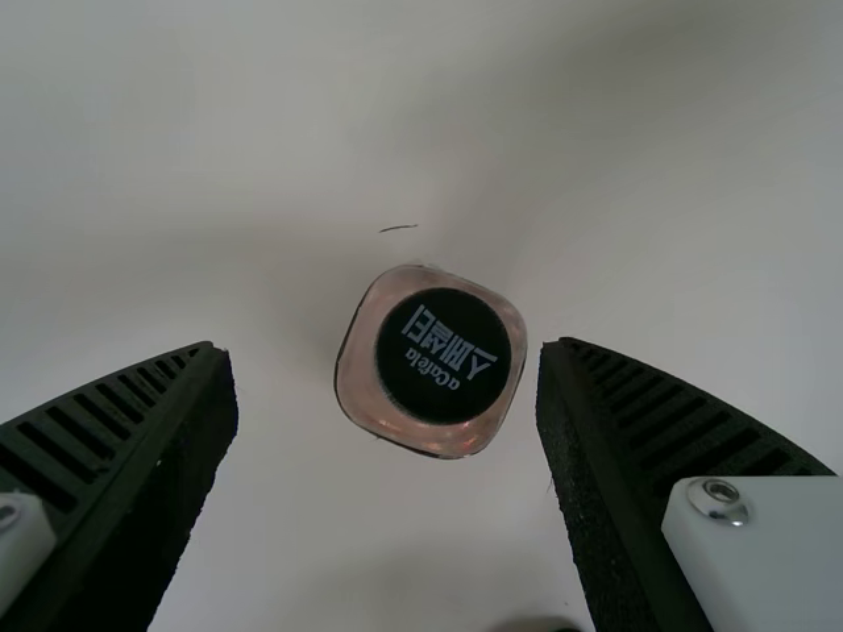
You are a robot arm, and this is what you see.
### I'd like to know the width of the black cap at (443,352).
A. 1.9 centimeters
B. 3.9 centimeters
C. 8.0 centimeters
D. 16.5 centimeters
B

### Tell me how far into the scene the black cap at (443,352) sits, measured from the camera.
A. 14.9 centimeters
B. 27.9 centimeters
A

